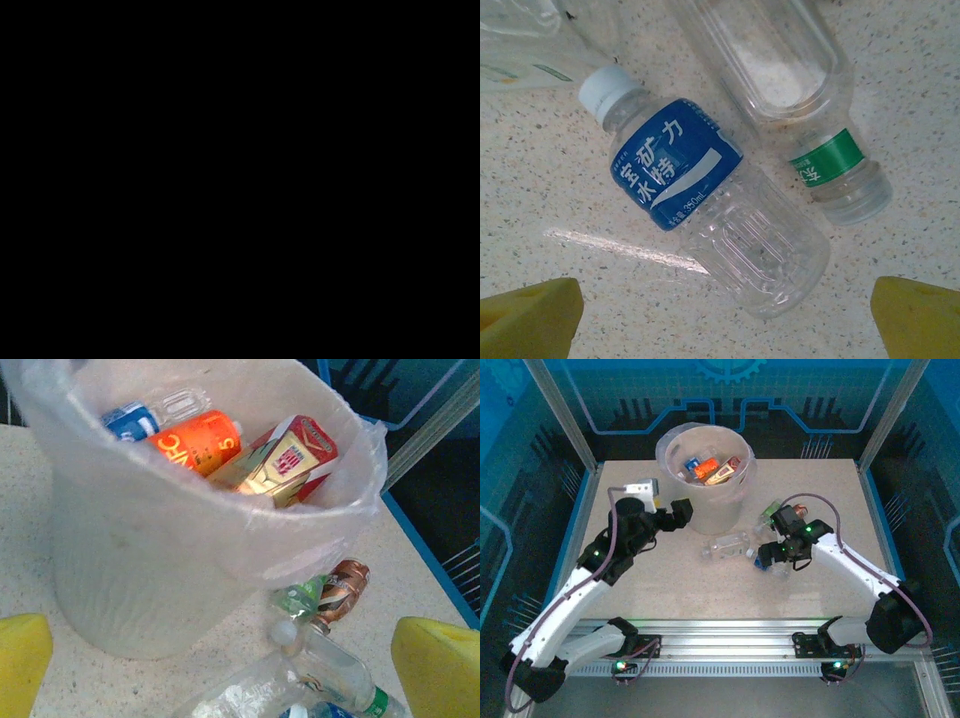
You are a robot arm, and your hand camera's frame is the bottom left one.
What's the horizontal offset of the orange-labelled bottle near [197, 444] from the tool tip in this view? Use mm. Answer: Left by 21 millimetres
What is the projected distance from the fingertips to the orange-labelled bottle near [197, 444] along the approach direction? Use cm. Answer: 22.0 centimetres
